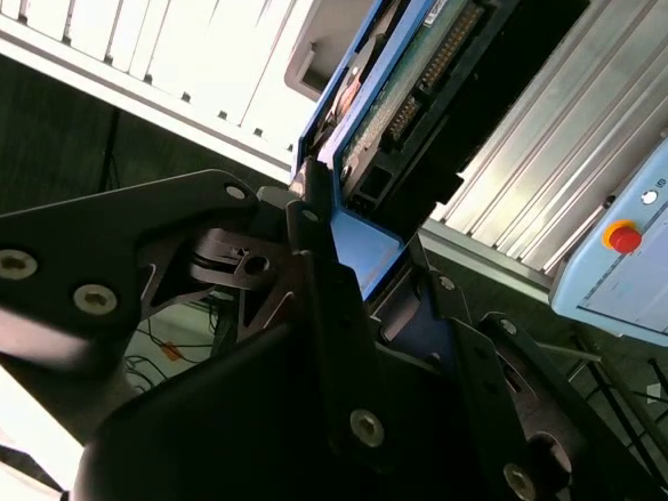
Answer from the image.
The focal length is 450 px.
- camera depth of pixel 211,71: 439 mm
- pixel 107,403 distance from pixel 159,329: 1530 mm
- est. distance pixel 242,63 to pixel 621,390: 1665 mm
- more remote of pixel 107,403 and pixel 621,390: Pixel 621,390
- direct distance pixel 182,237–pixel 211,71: 397 mm
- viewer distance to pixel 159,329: 1477 mm
